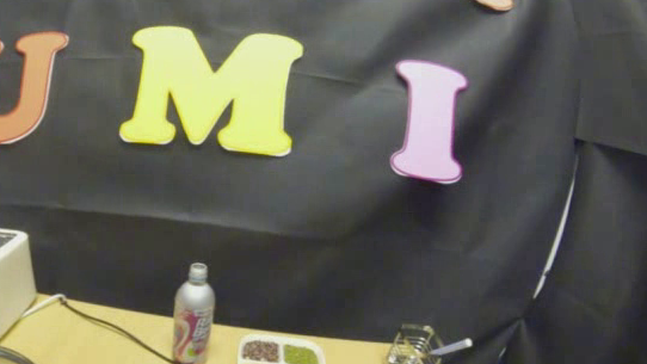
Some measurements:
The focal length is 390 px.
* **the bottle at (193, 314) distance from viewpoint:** 53.3 centimetres
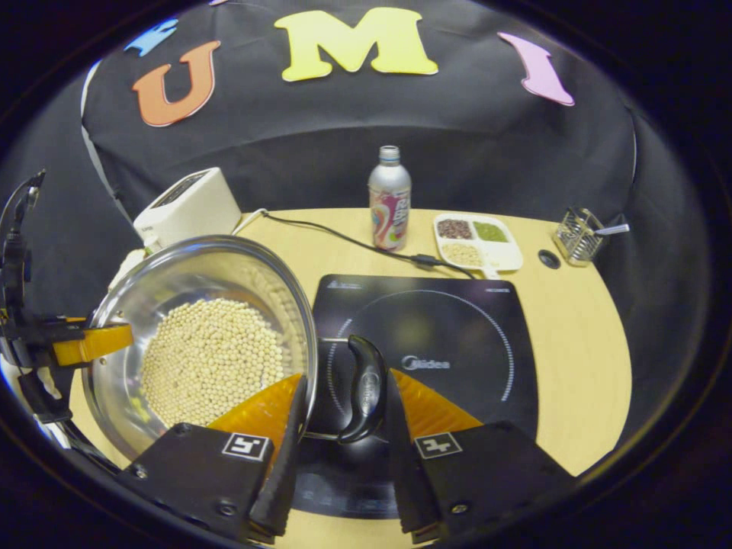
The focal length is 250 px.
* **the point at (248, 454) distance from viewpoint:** 5.2 centimetres
